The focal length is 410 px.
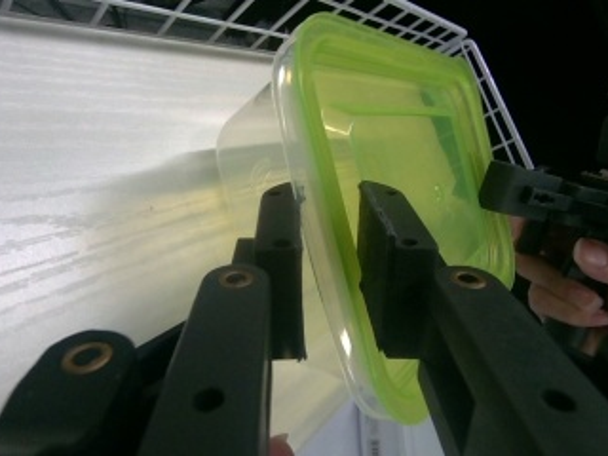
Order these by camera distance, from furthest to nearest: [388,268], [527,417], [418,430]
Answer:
[418,430] > [388,268] > [527,417]

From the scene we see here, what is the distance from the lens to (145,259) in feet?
1.050

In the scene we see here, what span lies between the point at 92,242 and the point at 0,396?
0.109 metres

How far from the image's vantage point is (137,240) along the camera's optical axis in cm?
32.0

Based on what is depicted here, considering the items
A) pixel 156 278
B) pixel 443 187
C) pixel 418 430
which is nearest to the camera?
pixel 443 187

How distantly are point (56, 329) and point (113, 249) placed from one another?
0.067 m

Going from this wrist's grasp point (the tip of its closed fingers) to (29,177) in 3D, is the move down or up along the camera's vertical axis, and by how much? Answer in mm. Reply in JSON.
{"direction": "up", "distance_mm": 29}

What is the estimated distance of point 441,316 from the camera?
0.070 metres

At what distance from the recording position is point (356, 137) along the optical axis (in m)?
0.178

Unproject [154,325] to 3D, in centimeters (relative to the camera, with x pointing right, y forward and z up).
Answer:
(-11.2, 30.7, -7.3)

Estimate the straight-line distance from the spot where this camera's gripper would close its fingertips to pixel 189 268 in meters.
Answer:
0.261

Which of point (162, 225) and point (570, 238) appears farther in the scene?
point (162, 225)

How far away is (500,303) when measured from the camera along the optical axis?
0.068 metres

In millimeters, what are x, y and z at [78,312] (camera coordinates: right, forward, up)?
(-150, 273, -56)

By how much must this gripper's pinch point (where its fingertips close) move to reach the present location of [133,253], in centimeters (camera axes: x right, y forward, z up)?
(-13.5, 20.7, -2.4)

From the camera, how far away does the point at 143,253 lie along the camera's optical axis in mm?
320

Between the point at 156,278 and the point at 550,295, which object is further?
the point at 156,278

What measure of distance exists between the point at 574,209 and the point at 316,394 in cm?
30.5

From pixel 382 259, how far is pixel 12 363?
252 mm

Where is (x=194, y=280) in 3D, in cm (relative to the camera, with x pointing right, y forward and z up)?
(-9.2, 34.6, -4.4)

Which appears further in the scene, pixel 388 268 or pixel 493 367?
pixel 388 268

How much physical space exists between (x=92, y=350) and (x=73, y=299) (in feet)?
0.812

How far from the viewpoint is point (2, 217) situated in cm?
25.7

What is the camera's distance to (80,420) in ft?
0.157

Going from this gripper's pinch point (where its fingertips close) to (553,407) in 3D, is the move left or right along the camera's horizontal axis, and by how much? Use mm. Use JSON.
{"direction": "right", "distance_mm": 26}

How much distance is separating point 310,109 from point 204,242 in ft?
0.896

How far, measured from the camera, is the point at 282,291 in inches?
3.33
